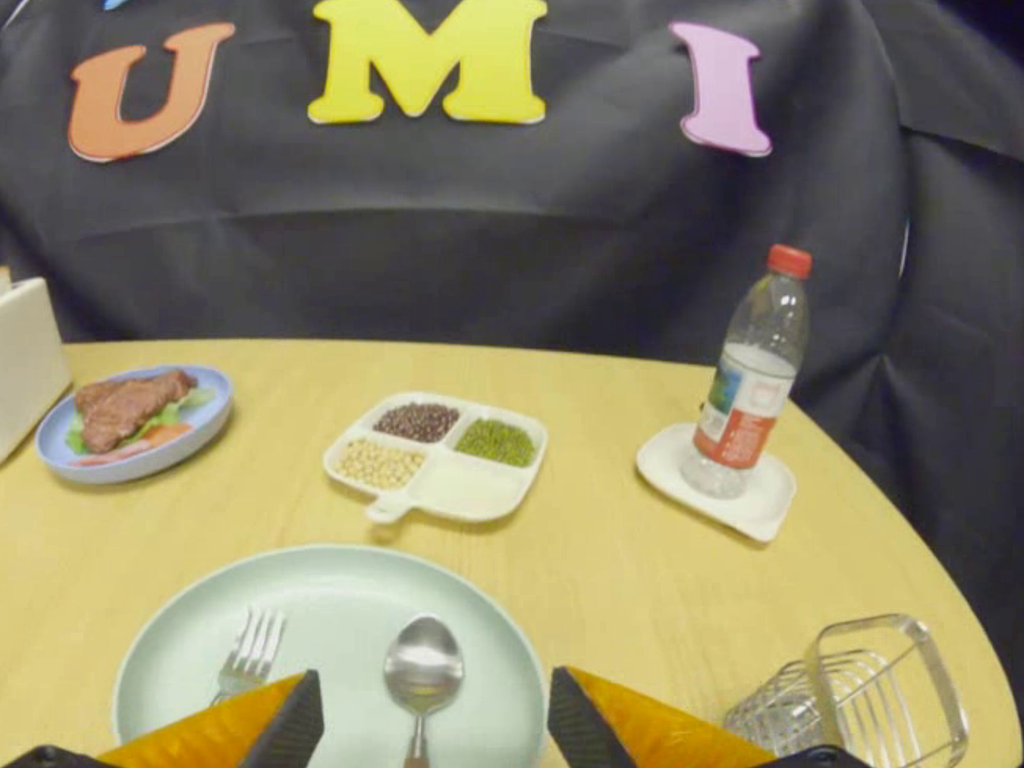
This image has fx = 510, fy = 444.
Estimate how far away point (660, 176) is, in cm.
61.5
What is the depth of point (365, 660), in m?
0.239
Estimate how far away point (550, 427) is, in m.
0.480
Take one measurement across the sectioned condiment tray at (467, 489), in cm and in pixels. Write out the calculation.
Physical span ≈ 18.2 cm
Edge pixels: (322, 458), (544, 454)
Apparent span = √((544 − 322)² + (458 − 454)²) = 222 px
